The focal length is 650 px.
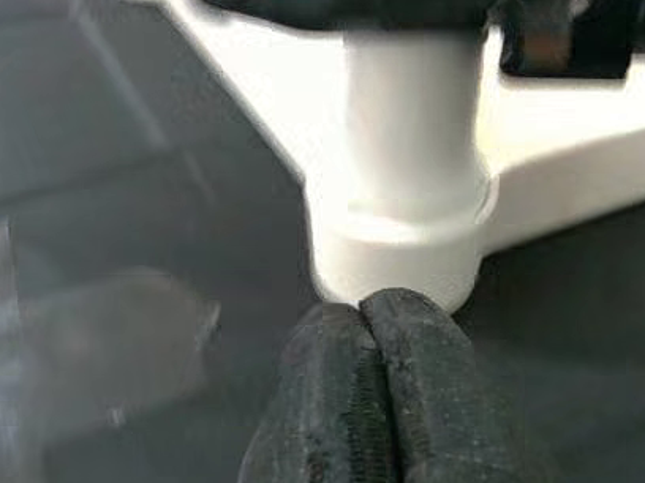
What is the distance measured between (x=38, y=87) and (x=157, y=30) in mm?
80

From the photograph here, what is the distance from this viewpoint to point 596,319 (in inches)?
7.72

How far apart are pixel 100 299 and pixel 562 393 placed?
0.141 m

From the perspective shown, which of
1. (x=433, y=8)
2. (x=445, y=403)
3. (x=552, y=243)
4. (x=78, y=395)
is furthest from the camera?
(x=552, y=243)

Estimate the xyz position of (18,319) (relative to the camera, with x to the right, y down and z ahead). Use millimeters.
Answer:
(-93, 24, 198)

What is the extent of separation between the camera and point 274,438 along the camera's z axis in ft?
0.217

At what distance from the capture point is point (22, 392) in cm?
17.7

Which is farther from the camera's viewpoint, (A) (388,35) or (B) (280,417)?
(A) (388,35)

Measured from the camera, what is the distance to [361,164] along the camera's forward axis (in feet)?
0.553

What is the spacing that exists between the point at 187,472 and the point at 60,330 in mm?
65

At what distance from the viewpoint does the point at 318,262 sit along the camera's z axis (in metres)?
0.198

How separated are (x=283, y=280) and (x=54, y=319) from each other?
0.071 meters

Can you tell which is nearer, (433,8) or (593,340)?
(433,8)

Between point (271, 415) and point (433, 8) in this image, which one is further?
point (433, 8)

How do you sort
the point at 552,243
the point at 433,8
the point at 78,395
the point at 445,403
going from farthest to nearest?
the point at 552,243
the point at 78,395
the point at 433,8
the point at 445,403

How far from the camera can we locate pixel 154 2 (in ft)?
1.302

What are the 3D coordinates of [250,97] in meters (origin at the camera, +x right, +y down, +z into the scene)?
(-0.033, -0.066, 0.298)

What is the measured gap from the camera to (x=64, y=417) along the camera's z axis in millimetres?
171

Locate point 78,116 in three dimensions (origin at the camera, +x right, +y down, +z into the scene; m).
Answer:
(-0.109, -0.056, 0.292)

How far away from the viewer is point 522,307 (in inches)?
7.88

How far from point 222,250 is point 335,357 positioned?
0.153 meters

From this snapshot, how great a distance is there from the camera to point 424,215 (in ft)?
0.562

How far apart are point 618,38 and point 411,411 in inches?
3.72
